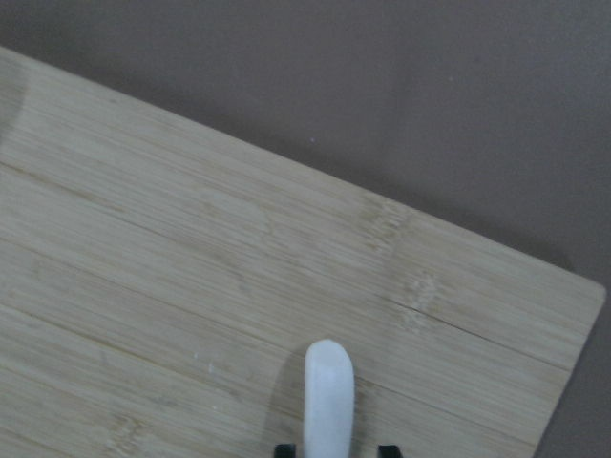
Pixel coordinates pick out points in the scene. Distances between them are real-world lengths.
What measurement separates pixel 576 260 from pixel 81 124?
19.0 centimetres

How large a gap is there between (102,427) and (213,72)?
0.138m

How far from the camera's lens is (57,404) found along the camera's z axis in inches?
6.40

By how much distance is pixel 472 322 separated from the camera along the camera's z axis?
6.38 inches

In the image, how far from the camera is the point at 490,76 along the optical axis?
0.167 m

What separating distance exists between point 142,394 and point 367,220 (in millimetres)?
104

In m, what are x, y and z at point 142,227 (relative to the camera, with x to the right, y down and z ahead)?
(-0.058, -0.001, 0.158)

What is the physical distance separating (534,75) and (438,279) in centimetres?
8.5

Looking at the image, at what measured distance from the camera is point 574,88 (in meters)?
0.167

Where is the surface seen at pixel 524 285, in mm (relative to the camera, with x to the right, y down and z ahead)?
(79, 20, 161)

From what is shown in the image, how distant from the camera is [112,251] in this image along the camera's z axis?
159 millimetres

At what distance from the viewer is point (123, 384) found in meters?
0.162

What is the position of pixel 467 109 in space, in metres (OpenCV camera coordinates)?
(0.061, -0.046, 0.168)

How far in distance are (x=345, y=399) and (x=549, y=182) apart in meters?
0.111

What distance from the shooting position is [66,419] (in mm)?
163

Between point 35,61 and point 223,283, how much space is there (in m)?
0.102

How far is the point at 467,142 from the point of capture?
16.9cm

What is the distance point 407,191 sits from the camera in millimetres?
170
